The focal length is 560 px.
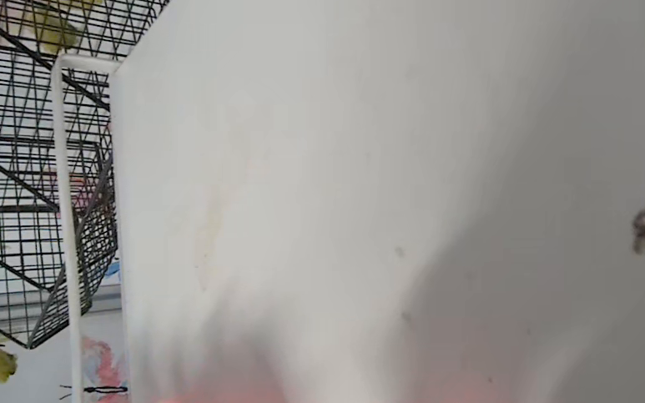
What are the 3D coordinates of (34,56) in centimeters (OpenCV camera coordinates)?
(-22.3, -10.9, 50.8)

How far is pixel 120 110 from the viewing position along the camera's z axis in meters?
0.292

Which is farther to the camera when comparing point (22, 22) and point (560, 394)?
point (22, 22)

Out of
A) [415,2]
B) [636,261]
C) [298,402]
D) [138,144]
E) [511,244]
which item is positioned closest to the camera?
[636,261]

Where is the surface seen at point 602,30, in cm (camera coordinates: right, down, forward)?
(4.7, -2.7, 8.5)

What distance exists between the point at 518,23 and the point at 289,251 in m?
0.092

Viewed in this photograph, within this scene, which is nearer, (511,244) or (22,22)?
(511,244)

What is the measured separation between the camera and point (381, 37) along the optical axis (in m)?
0.133

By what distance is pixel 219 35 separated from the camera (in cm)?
20.6

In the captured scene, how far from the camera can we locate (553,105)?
93 millimetres

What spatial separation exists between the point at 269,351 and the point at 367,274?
5.4 cm

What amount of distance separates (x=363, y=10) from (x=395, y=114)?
0.028 meters

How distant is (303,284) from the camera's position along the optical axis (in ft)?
0.530

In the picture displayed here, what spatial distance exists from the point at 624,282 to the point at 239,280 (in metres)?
0.134

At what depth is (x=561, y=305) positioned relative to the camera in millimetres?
92

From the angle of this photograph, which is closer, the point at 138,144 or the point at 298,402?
the point at 298,402

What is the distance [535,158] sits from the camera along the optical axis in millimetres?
96

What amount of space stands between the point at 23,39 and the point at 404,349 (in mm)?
477

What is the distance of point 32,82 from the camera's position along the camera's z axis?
54.0cm

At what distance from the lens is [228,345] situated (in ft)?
0.653

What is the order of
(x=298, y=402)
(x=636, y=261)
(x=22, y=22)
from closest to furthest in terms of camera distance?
(x=636, y=261), (x=298, y=402), (x=22, y=22)

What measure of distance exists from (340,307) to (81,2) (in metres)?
0.434

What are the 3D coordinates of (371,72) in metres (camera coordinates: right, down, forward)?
(0.013, -0.029, 0.136)
